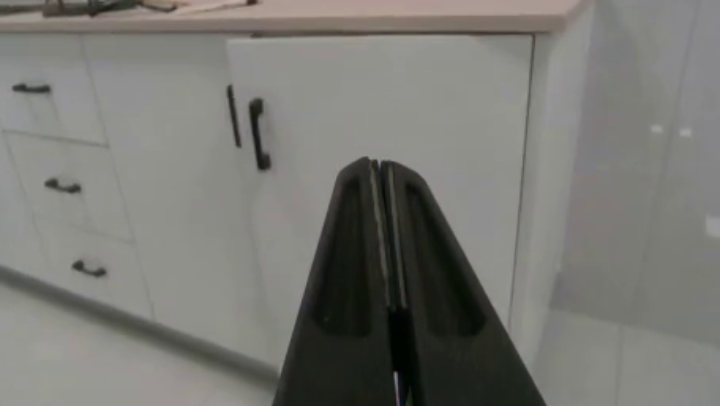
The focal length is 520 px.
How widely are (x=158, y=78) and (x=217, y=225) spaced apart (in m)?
0.275

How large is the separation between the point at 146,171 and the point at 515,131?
678mm

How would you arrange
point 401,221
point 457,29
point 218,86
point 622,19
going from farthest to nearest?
1. point 622,19
2. point 218,86
3. point 457,29
4. point 401,221

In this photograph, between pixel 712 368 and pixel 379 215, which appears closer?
pixel 379 215

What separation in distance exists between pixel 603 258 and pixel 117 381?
120.9 cm

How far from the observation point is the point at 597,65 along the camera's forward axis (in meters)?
1.106

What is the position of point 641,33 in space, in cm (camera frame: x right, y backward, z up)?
(56.9, -105.4, 34.2)

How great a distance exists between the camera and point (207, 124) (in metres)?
0.851

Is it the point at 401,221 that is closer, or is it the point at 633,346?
the point at 401,221

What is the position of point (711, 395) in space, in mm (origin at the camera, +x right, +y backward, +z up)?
(768, -1156, -422)

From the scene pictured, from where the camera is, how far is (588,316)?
137.0cm

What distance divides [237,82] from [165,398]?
0.777 m

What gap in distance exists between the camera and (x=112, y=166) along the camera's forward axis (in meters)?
1.001

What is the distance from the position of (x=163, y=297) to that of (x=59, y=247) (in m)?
0.336

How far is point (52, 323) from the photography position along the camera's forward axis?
57.20 inches

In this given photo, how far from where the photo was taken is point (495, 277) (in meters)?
0.724

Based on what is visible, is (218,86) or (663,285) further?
(663,285)

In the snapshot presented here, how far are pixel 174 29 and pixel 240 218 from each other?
0.330 m

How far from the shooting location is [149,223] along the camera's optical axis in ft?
3.328

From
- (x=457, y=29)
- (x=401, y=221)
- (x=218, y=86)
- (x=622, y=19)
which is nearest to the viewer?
(x=401, y=221)

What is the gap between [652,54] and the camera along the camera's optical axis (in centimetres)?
105.9

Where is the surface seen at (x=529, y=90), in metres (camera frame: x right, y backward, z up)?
(0.200, -0.615, 0.132)

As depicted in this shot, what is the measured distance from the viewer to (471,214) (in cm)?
70.5
